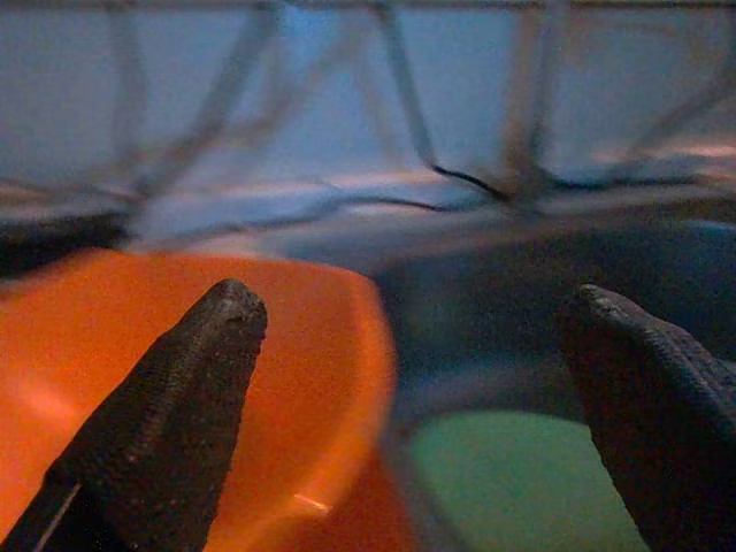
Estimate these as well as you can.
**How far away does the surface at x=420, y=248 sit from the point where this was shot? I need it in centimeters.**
About 43.6 centimeters from the camera.

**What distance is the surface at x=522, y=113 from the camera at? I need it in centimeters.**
Looks like 47.7 centimeters.

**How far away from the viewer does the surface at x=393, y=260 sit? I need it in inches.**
The surface at x=393, y=260 sits about 16.5 inches away.

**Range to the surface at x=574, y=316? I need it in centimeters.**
It's 9.3 centimeters away.

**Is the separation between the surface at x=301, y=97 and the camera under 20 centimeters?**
no

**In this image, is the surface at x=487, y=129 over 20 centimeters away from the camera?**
yes

